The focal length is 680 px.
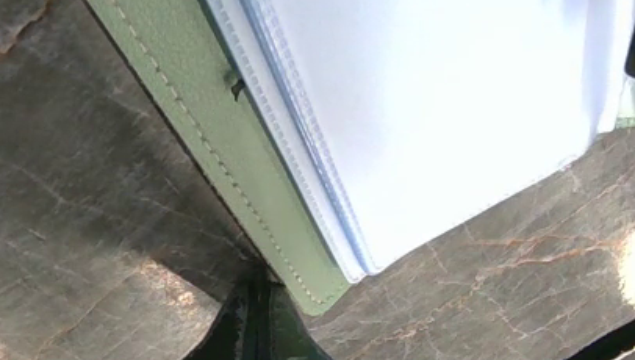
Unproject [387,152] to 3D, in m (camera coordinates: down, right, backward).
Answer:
(-0.005, 0.012, -0.121)

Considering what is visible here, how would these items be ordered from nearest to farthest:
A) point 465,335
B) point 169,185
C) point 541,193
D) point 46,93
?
point 46,93 → point 169,185 → point 541,193 → point 465,335

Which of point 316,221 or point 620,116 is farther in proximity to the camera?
point 620,116

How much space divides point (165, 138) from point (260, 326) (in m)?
0.035

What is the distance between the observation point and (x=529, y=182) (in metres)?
0.153

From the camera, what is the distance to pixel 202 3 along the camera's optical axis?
0.088m

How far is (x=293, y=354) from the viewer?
99 millimetres

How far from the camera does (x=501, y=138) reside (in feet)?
0.442

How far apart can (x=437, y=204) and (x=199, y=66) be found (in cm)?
6.3

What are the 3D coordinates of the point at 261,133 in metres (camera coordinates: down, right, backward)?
(-0.007, -0.009, -0.109)

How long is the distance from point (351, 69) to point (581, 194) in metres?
0.106

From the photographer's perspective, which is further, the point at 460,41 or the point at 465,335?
the point at 465,335

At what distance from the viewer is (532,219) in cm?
18.2

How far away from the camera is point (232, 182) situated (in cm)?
11.4

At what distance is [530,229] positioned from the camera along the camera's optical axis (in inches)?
7.30

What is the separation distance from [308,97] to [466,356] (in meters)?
0.151

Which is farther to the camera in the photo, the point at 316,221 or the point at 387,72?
the point at 316,221

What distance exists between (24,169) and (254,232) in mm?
42

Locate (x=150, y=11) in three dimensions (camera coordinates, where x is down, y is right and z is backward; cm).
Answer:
(-2.2, -2.2, -8.7)

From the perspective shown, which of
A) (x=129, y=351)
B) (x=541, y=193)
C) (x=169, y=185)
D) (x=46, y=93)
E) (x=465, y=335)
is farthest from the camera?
(x=465, y=335)

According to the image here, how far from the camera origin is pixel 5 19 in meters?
0.085

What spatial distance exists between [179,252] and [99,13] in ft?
0.186

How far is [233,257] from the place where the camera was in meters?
0.137
